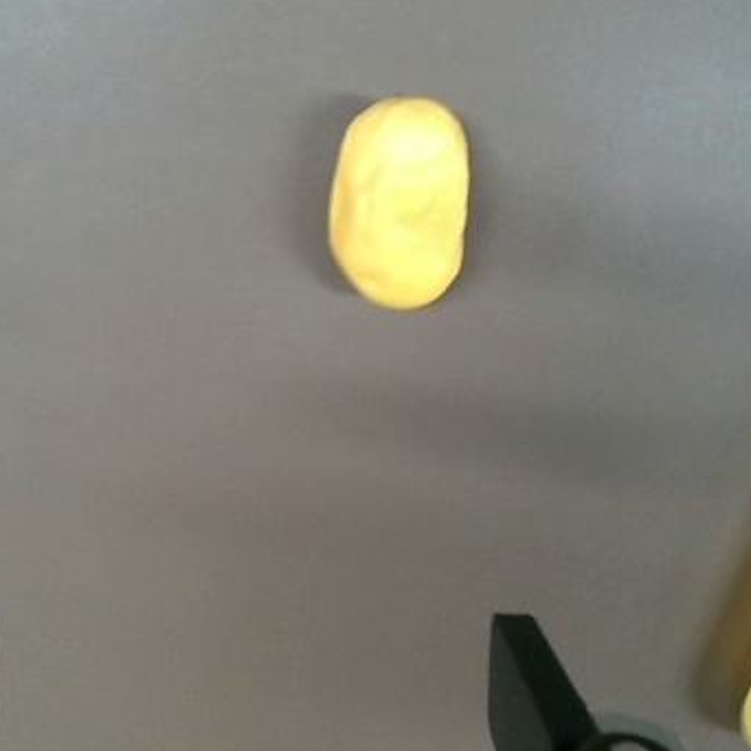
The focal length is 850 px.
**Question:** From the camera's viewpoint, is the potato to the left of the gripper?
(A) No
(B) Yes
**Answer:** A

**Question:** To narrow the gap to the potato, which vertical direction should the gripper move in the picture?
(A) up
(B) down
**Answer:** A

